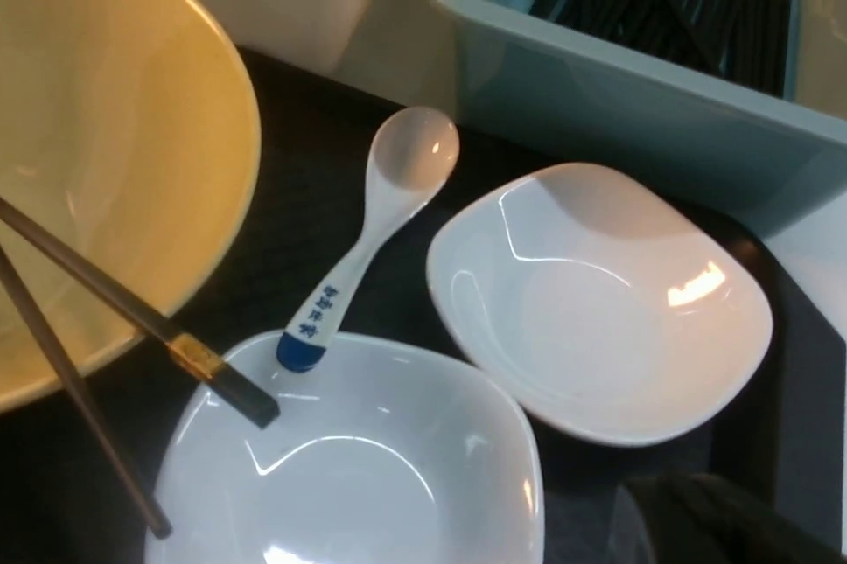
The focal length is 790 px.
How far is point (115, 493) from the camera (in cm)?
28.8
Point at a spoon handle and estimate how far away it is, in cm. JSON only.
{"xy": [314, 324], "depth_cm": 29.3}
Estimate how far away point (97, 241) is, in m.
0.330
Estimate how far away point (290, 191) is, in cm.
37.6
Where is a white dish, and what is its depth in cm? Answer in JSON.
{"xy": [601, 307], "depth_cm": 35.3}
